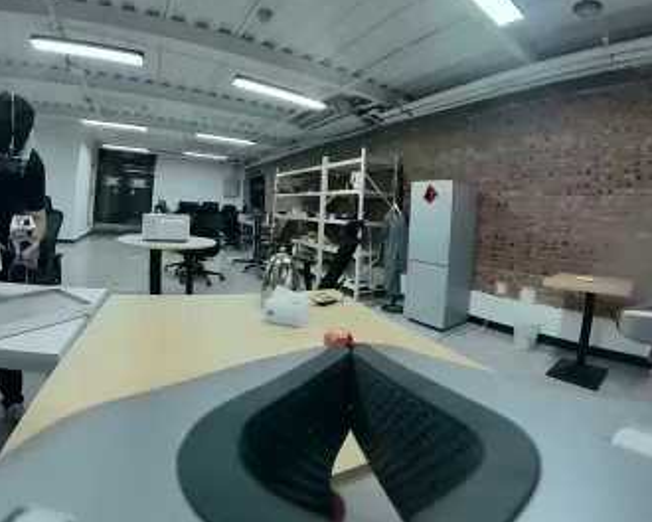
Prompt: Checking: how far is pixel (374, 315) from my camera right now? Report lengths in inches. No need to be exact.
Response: 45 in.

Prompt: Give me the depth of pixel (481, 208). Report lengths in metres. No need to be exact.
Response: 2.90 m.

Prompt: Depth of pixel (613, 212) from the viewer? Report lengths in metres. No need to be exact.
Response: 1.87 m.

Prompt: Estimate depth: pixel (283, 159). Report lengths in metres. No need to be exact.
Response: 5.94 m.

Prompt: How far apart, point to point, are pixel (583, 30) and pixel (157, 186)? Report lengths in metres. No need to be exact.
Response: 6.70 m.

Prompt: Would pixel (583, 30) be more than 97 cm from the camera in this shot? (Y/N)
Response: Y.

